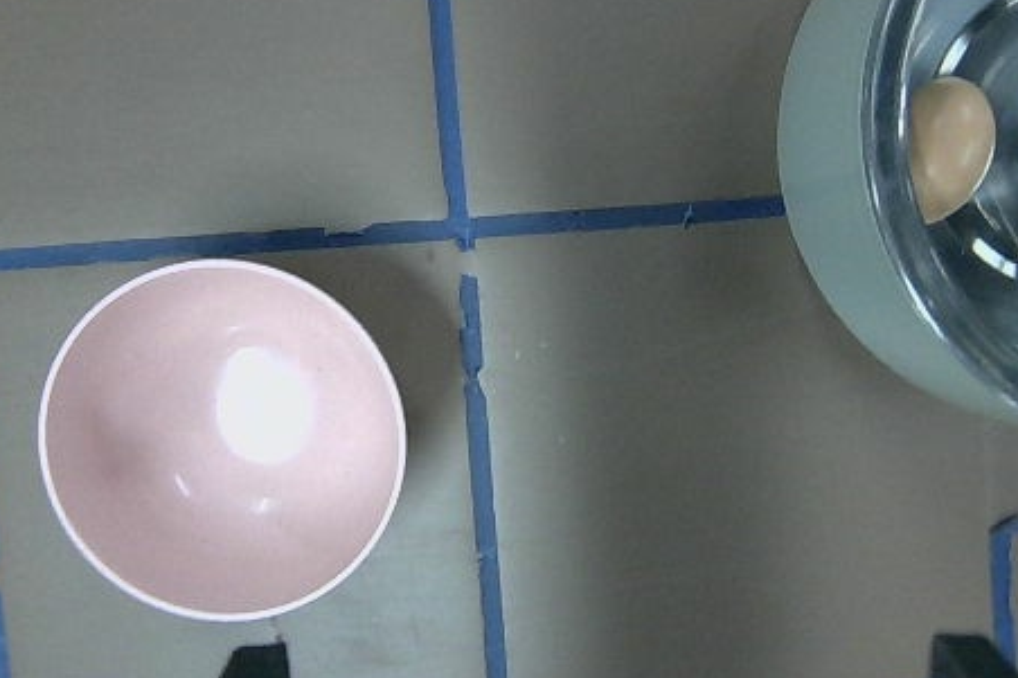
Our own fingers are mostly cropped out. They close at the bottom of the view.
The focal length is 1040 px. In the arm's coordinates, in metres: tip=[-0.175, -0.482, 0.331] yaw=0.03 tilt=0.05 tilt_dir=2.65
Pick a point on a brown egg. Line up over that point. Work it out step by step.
Brown egg: at (953, 122)
Where the gripper would land: (577, 355)
Error right in the picture ≈ 0.153 m
Error up in the picture ≈ 0.103 m
Picture right, in the arm's axes = (cos(yaw), sin(yaw)) = (cos(0.03), sin(0.03)) = (1.000, 0.030)
Picture up, in the arm's axes = (-sin(yaw), cos(yaw)) = (-0.030, 1.000)
Move = error right × picture right + error up × picture up = 0.153 × (1.000, 0.030) + 0.103 × (-0.030, 1.000) = (0.150, 0.108) m
Goal = tip + move = (-0.175, -0.482) + (0.150, 0.108) = (-0.025, -0.374) m
Length of the move = √(0.150² + 0.108²) = 0.185 m
Lined up before the move (within 0.02 m)? 0.185 ≥ 0.02, so no
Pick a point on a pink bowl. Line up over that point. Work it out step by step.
Pink bowl: at (224, 426)
Where the gripper would land: (577, 355)
Error right in the picture ≈ -0.167 m
Error up in the picture ≈ -0.031 m
Picture right, in the arm's axes = (cos(yaw), sin(yaw)) = (cos(0.03), sin(0.03)) = (1.000, 0.030)
Picture up, in the arm's axes = (-sin(yaw), cos(yaw)) = (-0.030, 1.000)
Move = error right × picture right + error up × picture up = -0.167 × (1.000, 0.030) + (-0.031) × (-0.030, 1.000) = (-0.166, -0.036) m
Goal = tip + move = (-0.175, -0.482) + (-0.166, -0.036) = (-0.341, -0.518) m
Length of the move = √((-0.166)² + (-0.036)²) = 0.170 m
Lined up before the move (within 0.02 m)? 0.170 ≥ 0.02, so no
